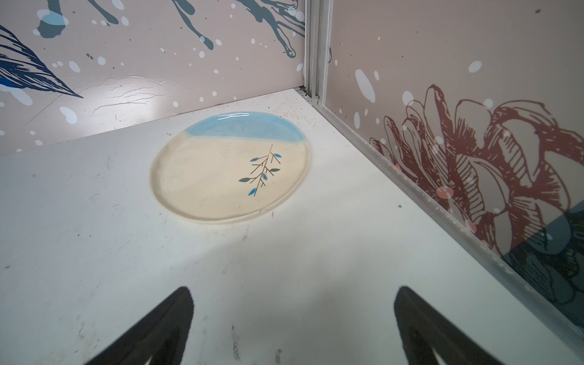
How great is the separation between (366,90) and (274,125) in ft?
0.59

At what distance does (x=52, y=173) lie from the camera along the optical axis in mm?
277

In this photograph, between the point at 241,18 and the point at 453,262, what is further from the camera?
the point at 241,18

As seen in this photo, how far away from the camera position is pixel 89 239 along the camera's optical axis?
0.691 ft

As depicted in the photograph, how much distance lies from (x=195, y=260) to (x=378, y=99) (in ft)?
1.15

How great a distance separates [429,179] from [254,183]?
0.26m

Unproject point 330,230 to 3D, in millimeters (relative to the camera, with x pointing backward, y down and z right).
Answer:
(-216, 49, 40)

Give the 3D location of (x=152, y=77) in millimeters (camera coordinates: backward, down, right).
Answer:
(-375, -177, -256)

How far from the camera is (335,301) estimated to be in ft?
0.56

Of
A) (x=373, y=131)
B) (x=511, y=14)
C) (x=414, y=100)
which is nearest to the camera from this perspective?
(x=511, y=14)

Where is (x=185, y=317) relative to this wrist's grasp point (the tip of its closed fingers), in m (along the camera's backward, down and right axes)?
(0.005, 0.005, -0.048)

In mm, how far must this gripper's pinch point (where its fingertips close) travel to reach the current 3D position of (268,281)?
95

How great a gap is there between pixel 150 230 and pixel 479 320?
12.15 inches

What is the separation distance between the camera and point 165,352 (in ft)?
0.26

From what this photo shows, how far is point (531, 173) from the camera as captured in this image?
202mm

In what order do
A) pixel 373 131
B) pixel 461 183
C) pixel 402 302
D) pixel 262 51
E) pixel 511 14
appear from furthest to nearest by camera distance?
1. pixel 262 51
2. pixel 373 131
3. pixel 461 183
4. pixel 511 14
5. pixel 402 302

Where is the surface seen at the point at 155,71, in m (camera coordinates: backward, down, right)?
(-0.372, -0.186, -0.248)

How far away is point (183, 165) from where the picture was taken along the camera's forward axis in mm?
275

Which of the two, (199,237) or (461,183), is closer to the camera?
(199,237)

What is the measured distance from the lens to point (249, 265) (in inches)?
7.53

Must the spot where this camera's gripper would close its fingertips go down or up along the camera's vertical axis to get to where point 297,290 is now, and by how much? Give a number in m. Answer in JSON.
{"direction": "down", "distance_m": 0.038}

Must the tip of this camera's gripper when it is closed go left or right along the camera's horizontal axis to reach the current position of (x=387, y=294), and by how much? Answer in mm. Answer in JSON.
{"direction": "right", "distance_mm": 80}

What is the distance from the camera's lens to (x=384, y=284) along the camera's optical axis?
17.9 cm

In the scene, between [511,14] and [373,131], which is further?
[373,131]

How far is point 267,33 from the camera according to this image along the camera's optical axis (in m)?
0.42

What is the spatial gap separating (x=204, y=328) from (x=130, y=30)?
420mm

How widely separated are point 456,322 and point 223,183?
252 millimetres
